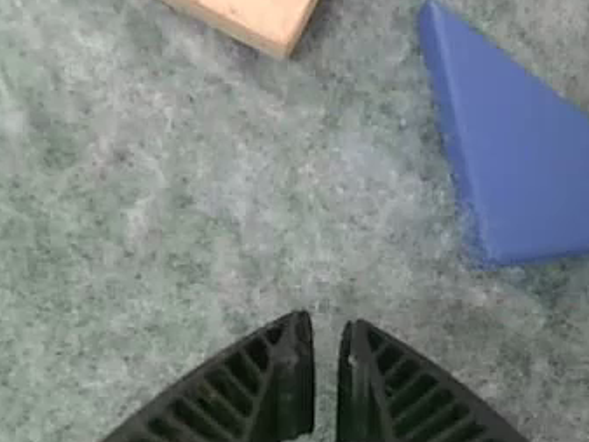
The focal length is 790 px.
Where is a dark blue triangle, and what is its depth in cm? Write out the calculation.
Position in the image: (541, 157)
Edge pixels: (472, 246), (578, 107)
Apparent size = sqrt((578 - 472)**2 + (246 - 107)**2) = 175 px
Actual size ~ 3.2 cm
Distance from the camera = focal length * actual size / apparent size = 790 * 3.2 / 175 = 14.4 cm
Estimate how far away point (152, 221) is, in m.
0.138
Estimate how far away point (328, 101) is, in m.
0.144
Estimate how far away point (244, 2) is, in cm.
13.5
